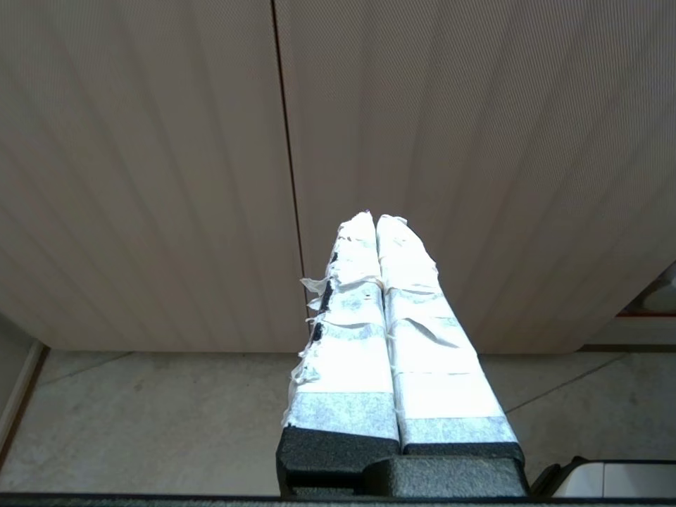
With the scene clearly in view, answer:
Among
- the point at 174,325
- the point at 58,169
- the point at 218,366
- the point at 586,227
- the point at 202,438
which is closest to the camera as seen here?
the point at 58,169

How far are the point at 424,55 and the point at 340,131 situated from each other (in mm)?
84

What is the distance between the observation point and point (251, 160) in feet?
1.244

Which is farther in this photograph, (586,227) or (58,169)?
(586,227)

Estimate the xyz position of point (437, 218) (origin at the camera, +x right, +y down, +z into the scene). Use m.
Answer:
(0.096, -0.033, 0.442)

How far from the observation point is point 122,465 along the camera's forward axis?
683 millimetres

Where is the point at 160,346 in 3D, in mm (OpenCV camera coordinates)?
(-275, 144, 708)

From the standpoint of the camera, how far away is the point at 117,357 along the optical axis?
2.560 feet

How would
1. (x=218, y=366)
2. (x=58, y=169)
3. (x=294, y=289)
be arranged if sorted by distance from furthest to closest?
(x=218, y=366), (x=294, y=289), (x=58, y=169)

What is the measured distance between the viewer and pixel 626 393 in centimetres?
74.9

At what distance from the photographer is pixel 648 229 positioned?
0.460 meters

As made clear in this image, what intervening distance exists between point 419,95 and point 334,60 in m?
0.066

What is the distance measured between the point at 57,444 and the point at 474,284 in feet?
2.192

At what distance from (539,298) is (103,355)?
27.54 inches

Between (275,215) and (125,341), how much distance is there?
406mm

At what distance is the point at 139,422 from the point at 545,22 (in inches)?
29.26

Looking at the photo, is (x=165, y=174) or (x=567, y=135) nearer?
(x=567, y=135)

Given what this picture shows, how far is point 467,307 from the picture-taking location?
60.0 centimetres

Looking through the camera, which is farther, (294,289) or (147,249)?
(294,289)

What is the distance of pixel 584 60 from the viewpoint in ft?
0.999

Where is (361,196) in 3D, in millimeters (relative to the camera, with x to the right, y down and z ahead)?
(21, -51, 416)

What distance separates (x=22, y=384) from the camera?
0.729 meters

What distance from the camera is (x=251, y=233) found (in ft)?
1.519
